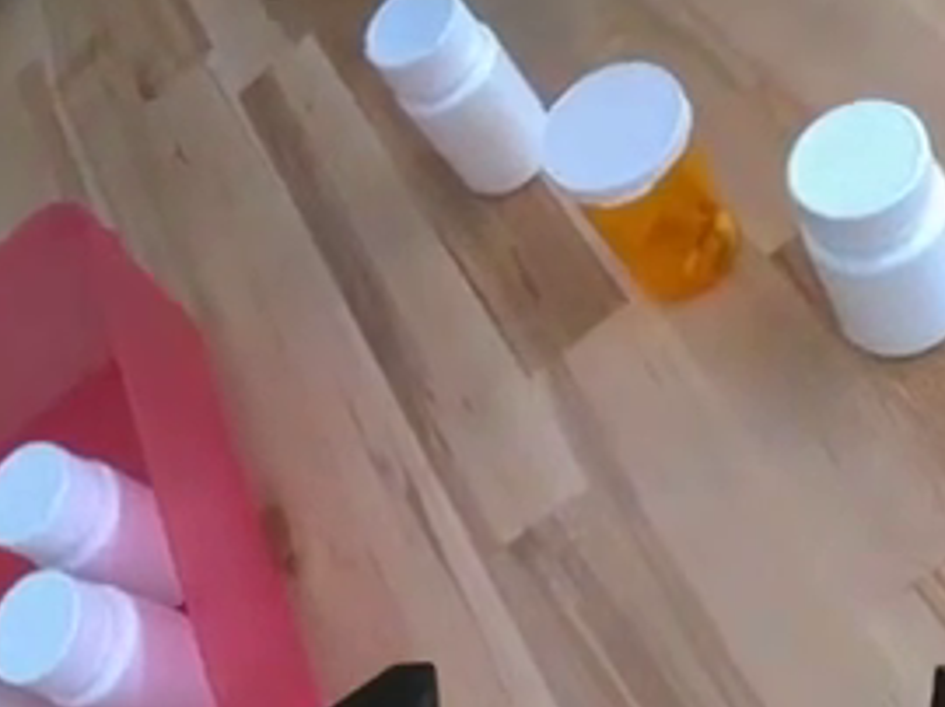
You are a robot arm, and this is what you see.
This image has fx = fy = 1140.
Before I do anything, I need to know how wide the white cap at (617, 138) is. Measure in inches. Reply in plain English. It measures about 1.8 in.
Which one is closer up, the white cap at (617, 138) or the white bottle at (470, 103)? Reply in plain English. The white cap is the nearer one.
